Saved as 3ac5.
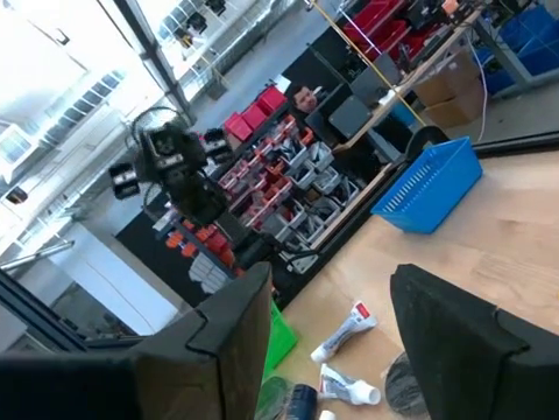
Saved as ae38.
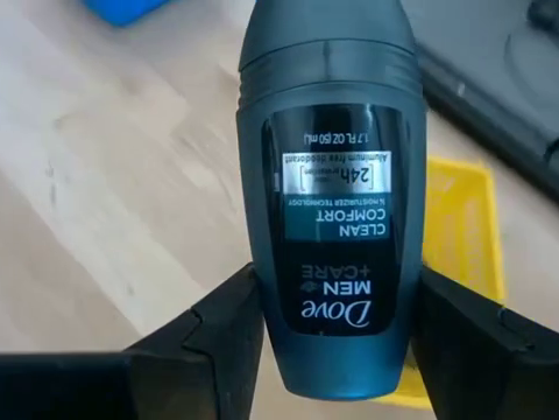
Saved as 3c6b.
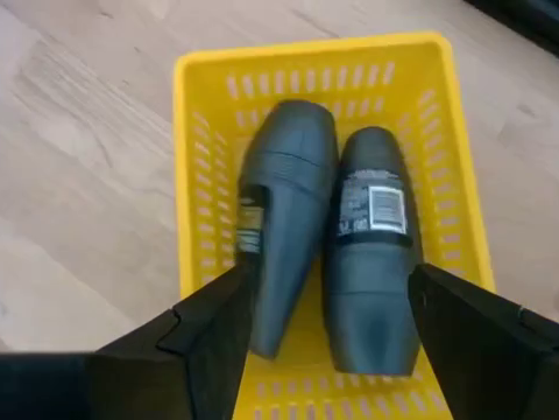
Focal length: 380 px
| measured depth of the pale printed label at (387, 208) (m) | 0.16 |
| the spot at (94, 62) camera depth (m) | 0.22 |
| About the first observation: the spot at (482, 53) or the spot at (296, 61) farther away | spot at (296, 61) |
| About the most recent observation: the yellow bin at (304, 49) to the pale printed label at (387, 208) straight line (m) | 0.07 |
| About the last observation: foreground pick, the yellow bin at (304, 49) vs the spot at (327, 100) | yellow bin at (304, 49) |
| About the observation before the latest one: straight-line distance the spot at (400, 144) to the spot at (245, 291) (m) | 0.05 |
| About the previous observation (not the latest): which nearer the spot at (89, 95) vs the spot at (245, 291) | spot at (245, 291) |
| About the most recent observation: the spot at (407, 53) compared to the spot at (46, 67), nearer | spot at (407, 53) |
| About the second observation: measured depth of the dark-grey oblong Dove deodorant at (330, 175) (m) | 0.08 |
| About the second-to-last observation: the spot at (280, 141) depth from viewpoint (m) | 0.08 |
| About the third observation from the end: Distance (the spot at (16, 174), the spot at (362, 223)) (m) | 3.93 |
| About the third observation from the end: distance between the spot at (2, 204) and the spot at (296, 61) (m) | 3.37 |
